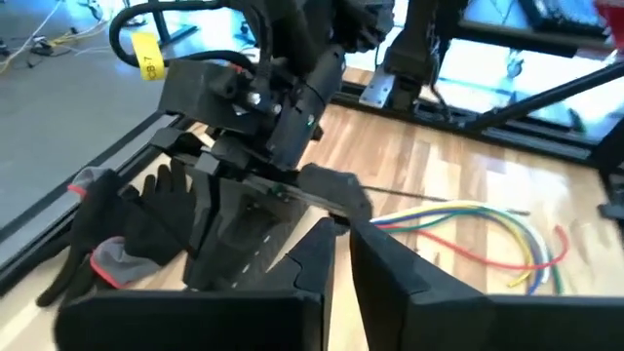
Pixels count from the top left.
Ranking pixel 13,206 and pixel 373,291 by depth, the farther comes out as pixel 13,206.
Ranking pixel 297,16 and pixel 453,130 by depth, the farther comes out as pixel 453,130.
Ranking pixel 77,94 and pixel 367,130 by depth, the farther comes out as pixel 77,94.
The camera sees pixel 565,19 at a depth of 0.820 m.
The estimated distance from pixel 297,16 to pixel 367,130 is 0.459 m.
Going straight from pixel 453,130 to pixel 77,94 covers 2.768 m.
